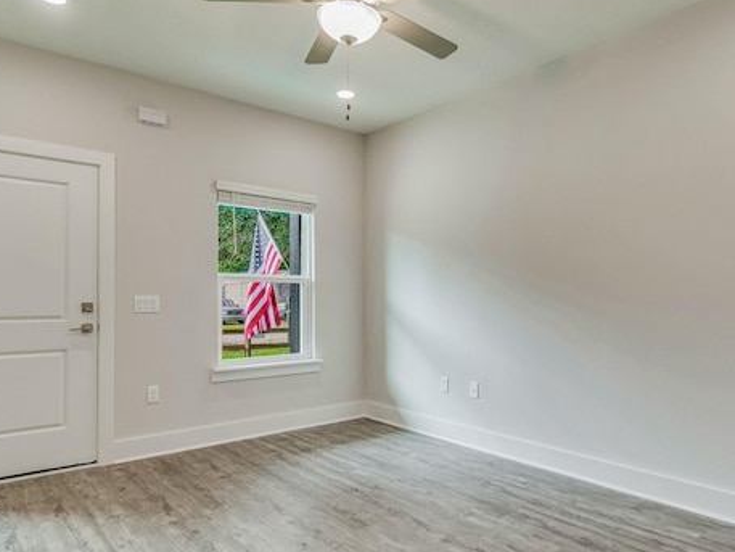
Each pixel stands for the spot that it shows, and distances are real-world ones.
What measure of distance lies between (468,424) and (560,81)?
8.35 ft

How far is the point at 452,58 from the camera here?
350 centimetres

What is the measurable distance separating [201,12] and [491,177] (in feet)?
7.02

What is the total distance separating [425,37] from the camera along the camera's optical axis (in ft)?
8.58

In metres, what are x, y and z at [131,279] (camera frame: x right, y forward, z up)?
(-1.65, 3.87, -0.03)

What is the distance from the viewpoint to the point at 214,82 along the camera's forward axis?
4029mm

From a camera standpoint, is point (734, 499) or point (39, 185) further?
point (39, 185)

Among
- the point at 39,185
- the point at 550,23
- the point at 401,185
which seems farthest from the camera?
the point at 401,185

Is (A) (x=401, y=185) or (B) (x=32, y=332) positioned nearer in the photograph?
(B) (x=32, y=332)

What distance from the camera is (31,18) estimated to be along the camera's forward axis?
3.24 meters

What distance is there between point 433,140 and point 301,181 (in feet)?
3.94

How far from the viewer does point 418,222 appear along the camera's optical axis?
4.53 m

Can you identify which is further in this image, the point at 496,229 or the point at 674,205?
the point at 496,229

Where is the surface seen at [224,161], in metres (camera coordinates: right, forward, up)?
(-1.11, 4.32, 0.89)

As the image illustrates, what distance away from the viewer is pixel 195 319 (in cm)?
415

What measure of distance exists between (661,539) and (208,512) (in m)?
2.31

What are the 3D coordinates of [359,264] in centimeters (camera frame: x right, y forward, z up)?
(-6, 509, 10)

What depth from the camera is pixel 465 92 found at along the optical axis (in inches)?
160

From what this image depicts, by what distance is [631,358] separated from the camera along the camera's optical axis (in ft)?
9.81

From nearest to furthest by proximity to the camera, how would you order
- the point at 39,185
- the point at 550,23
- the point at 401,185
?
the point at 550,23, the point at 39,185, the point at 401,185

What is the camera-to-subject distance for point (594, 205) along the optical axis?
3243mm

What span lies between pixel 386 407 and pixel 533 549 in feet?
8.32

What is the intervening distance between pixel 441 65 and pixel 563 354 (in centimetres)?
210
